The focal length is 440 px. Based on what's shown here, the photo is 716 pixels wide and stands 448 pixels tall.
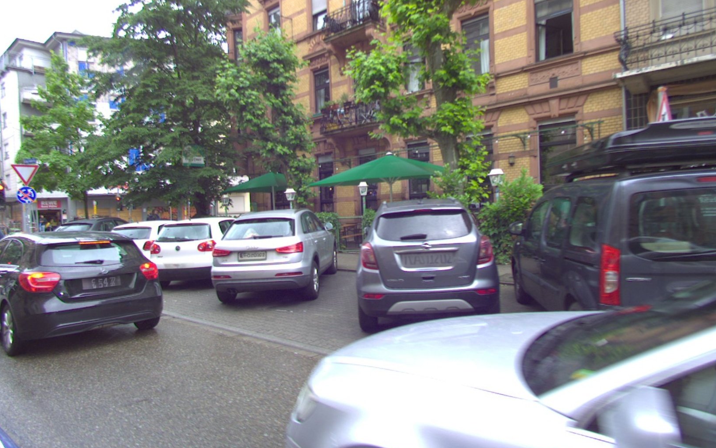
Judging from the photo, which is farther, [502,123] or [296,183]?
[296,183]

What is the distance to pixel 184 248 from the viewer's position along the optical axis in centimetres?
906

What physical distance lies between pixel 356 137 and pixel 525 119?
6.62 m

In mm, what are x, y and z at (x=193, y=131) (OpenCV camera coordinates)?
(-7163, -3912, 18846)

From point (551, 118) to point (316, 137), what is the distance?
31.9 ft

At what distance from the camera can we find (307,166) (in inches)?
629

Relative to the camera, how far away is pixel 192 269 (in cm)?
897

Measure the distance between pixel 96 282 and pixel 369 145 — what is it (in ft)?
43.1

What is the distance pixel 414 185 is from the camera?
1729cm

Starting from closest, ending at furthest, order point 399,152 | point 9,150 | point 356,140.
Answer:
point 399,152, point 356,140, point 9,150

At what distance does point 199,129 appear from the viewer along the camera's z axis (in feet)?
62.3

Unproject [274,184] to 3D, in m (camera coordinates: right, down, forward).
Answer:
(-3.25, -1.51, 16.96)

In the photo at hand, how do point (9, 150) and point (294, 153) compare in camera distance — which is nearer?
point (294, 153)

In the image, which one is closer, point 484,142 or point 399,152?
point 484,142

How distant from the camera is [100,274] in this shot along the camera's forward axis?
5.23m

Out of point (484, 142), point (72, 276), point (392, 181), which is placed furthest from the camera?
point (392, 181)

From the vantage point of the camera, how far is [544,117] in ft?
43.2

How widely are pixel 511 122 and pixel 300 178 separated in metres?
7.20

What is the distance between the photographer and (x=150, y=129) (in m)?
16.8

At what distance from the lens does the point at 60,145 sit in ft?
69.1

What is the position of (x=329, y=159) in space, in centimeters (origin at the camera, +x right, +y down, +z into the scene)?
(-123, -274, 1911)

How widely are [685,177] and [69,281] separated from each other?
6.16 m

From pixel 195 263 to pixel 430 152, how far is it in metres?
9.44
